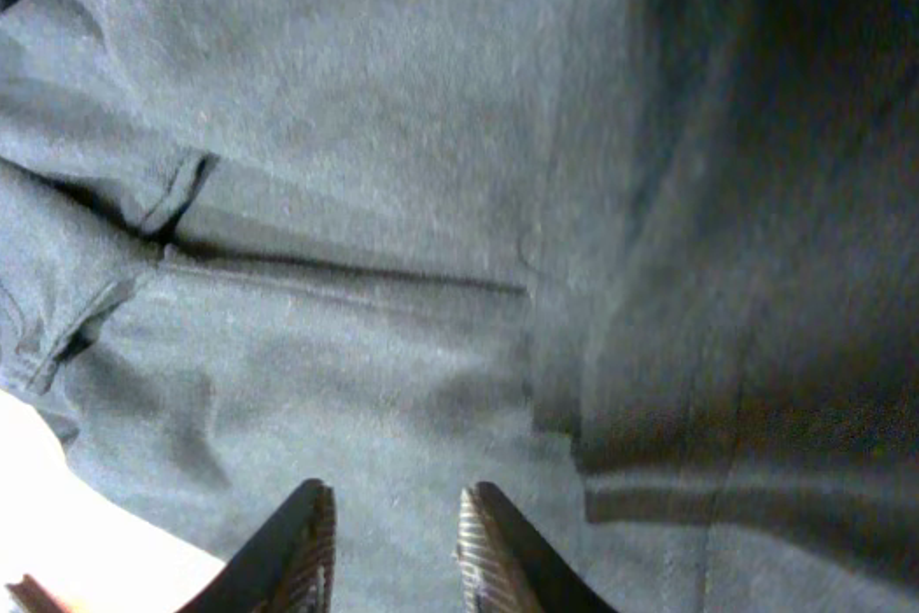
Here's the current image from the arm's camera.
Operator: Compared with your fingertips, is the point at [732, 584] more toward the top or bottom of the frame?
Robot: Bottom.
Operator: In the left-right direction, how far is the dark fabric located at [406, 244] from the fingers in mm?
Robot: Right: 2 mm.
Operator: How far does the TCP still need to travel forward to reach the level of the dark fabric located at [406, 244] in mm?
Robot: Roughly 36 mm.
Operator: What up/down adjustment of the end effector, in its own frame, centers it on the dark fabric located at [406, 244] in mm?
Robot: Up: 35 mm.
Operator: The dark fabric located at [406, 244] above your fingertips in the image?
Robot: Yes.
